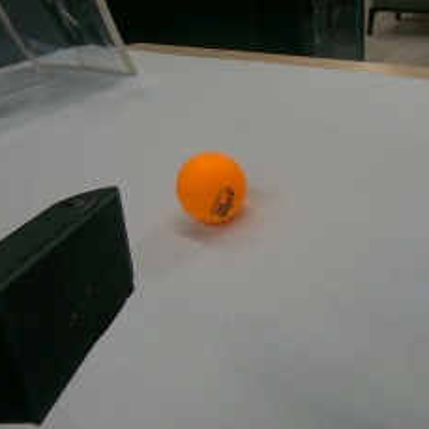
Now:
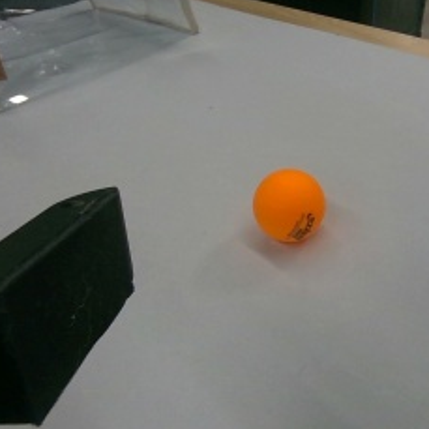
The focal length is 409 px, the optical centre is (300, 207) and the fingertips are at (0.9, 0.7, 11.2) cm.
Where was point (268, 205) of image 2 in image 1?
[189, 185]
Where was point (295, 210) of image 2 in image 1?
[214, 186]
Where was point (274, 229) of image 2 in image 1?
[196, 208]
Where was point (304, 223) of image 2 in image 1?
[224, 197]
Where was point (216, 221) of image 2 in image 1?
[145, 217]
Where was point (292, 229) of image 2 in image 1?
[213, 204]
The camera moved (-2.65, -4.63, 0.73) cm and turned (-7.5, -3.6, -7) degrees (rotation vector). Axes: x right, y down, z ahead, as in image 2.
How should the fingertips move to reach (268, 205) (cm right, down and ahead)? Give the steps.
Same point in image 1: (189, 185)
Lens distortion: small
Without the rotation = (189, 185) rotated by (7.5, 3.6, 7) degrees = (221, 120)
Shift in y = 120 - 205 = -85 px
Pixels from centre = 120 - 207 = -87 px
Depth = (focal length * move down - pixels from centre * move ahead) / shift = (409 * (-4.63) - (-87) * 0.73) / (-85) = (-1893.67 - (-63.51)) / (-85) = -1830.16 / (-85) = 21.5 cm
Right of the camera = (x - centre x) * depth / focal length = (268 - 300) * 21.5 / 409 = -1.7 cm
Down from the camera = (y - centre y) * depth / focal length = (205 - 207) * 21.5 / 409 = -0.1 cm
Offset = (right, down, depth) - fingertips = (-1.7, -0.1, 21.5) - (0.9, 0.7, 11.2) = (-2.6, -0.8, 10.3) cm
Between the fingers? no
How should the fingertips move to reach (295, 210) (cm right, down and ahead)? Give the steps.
Same point in image 1: (214, 186)
Lens distortion: small
Without the rotation = (214, 186) rotated by (7.5, 3.6, 7) degrees = (246, 123)
Shift in y = 123 - 210 = -87 px
Pixels from centre = 123 - 207 = -84 px
Depth = (focal length * move down - pixels from centre * move ahead) / shift = (409 * (-4.63) - (-84) * 0.73) / (-87) = (-1893.67 - (-61.32)) / (-87) = -1832.35 / (-87) = 21.1 cm
Right of the camera = (x - centre x) * depth / focal length = (295 - 300) * 21.1 / 409 = -0.3 cm
Down from the camera = (y - centre y) * depth / focal length = (210 - 207) * 21.1 / 409 = 0.2 cm
Offset = (right, down, depth) - fingertips = (-0.3, 0.2, 21.1) - (0.9, 0.7, 11.2) = (-1.2, -0.5, 9.9) cm
Between the fingers? no
